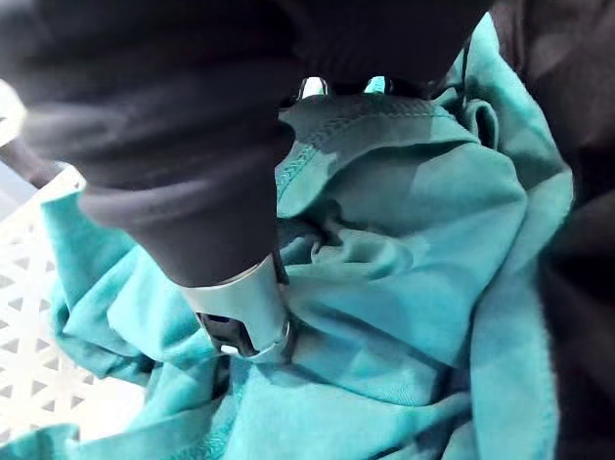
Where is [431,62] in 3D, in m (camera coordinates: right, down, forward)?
(0.029, -0.039, 0.072)

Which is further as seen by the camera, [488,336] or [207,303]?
[488,336]

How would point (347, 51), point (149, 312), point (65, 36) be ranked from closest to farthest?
point (65, 36) → point (347, 51) → point (149, 312)

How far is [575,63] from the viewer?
121 millimetres

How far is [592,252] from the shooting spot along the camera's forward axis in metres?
0.090

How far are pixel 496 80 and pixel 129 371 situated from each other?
222 millimetres

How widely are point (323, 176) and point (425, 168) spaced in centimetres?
3.8

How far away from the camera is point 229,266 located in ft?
0.219

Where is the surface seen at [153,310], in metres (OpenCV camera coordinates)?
(-0.062, 0.032, 0.116)

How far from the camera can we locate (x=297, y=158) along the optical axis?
0.110 metres

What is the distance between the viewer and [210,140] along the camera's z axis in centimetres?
5.1

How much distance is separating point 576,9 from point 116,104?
6.58 inches

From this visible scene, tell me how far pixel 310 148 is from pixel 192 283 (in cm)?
6.6

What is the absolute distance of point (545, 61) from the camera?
0.135 m

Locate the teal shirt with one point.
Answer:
(413, 287)

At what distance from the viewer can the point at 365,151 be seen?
0.356 feet

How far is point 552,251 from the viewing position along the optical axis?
10.4 cm

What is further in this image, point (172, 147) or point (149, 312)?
point (149, 312)
